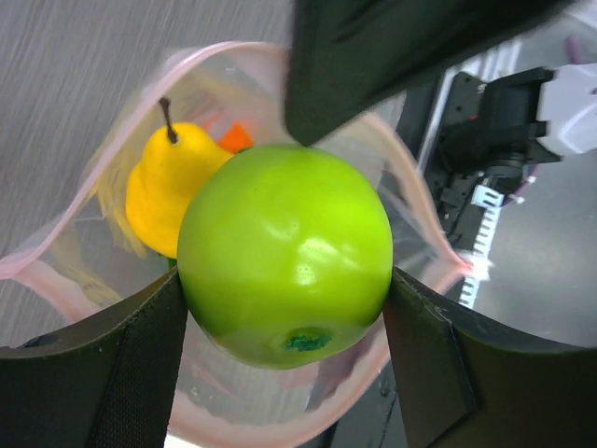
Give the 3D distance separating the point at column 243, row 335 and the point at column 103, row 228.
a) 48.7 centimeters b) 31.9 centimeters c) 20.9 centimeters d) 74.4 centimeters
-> b
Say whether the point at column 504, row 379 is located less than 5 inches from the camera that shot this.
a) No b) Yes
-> b
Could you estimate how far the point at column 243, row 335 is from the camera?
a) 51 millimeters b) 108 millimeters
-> b
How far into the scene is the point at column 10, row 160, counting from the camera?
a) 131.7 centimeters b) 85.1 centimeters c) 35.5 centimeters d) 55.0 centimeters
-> c
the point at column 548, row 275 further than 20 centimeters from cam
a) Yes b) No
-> a
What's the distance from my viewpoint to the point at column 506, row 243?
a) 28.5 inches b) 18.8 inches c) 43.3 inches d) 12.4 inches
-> b
